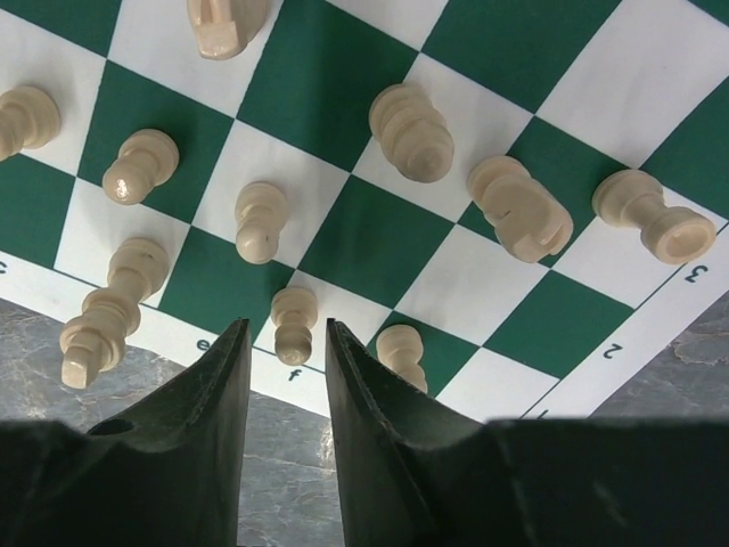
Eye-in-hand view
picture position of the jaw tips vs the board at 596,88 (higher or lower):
Lower.
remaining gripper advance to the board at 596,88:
4 centimeters.
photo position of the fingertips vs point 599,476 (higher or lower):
Higher.
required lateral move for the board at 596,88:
Right.
